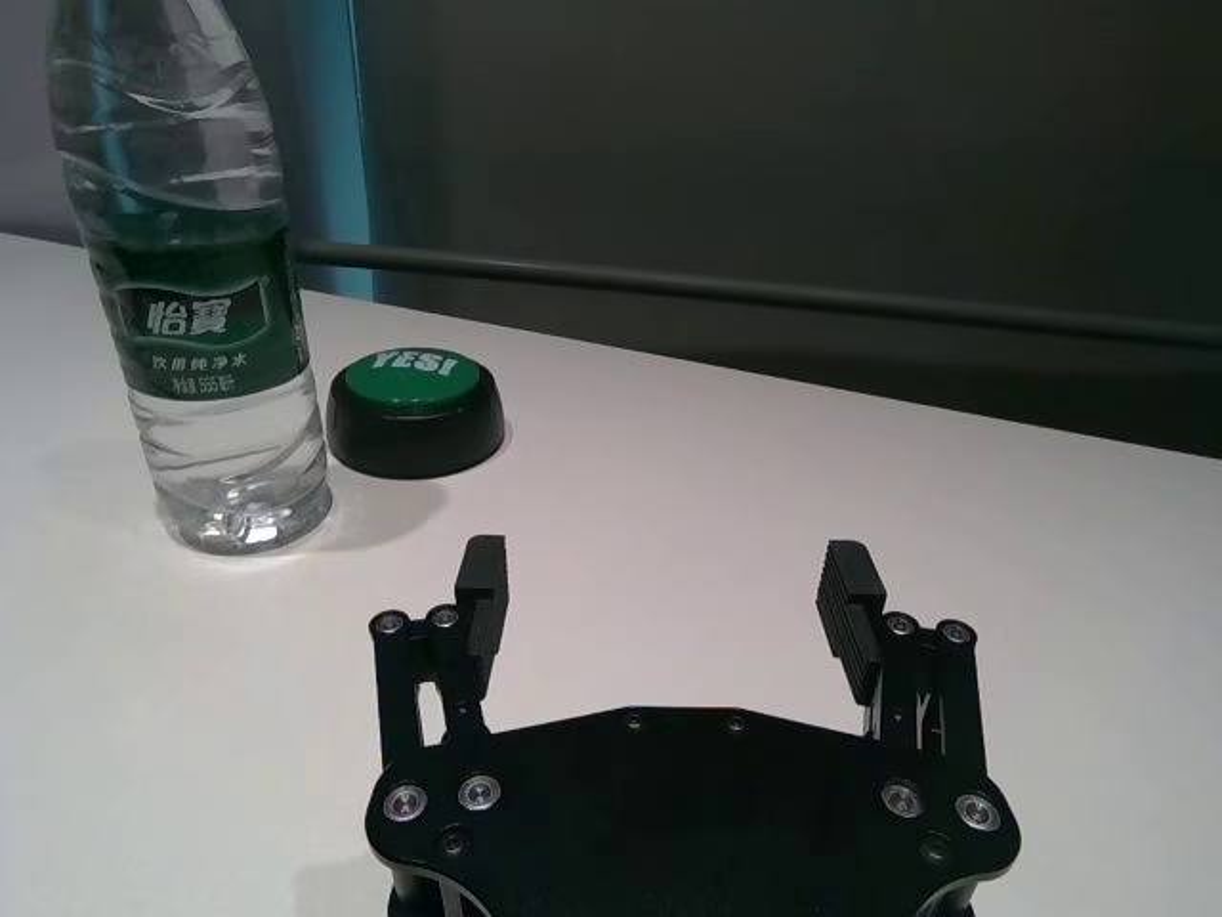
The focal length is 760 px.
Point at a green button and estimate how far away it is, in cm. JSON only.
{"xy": [417, 377], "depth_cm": 34.7}
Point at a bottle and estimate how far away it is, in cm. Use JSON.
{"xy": [159, 106], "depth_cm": 21.0}
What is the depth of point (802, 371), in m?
0.833
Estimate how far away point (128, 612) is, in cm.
25.7
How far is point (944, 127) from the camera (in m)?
0.706
